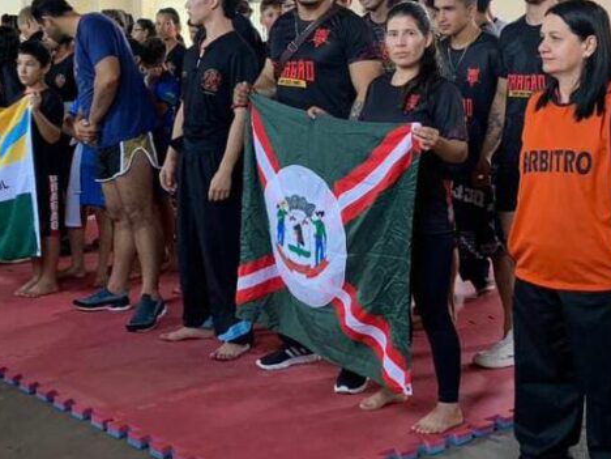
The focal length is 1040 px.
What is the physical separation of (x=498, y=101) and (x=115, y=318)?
7.41 ft

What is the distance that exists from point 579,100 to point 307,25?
148cm

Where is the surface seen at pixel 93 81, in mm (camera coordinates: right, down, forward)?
(-993, -694, 4945)

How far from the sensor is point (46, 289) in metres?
5.79

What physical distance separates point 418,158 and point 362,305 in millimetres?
609

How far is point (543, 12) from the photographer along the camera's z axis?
3971mm

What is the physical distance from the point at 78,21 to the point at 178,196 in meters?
1.10

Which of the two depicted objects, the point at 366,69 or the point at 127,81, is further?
the point at 127,81

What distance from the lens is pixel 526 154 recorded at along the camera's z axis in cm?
289

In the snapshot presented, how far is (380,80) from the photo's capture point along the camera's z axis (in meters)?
3.65

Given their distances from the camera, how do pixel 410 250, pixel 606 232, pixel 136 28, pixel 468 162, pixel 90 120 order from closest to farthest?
1. pixel 606 232
2. pixel 410 250
3. pixel 468 162
4. pixel 90 120
5. pixel 136 28

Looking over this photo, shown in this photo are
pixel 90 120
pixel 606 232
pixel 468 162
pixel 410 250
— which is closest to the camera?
pixel 606 232

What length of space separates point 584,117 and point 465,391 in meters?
1.59

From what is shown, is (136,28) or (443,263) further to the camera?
(136,28)

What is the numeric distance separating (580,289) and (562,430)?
48 cm

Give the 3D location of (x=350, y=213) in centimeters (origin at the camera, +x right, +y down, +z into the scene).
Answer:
(16, -6, 370)

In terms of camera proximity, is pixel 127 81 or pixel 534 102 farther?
pixel 127 81

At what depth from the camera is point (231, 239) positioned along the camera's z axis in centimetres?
453

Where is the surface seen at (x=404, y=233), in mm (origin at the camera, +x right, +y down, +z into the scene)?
(332, 13, 3484)

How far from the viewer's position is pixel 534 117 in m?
2.88

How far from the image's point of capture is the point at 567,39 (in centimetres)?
276

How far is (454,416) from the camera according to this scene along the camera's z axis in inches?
142

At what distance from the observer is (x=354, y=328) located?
12.4 feet
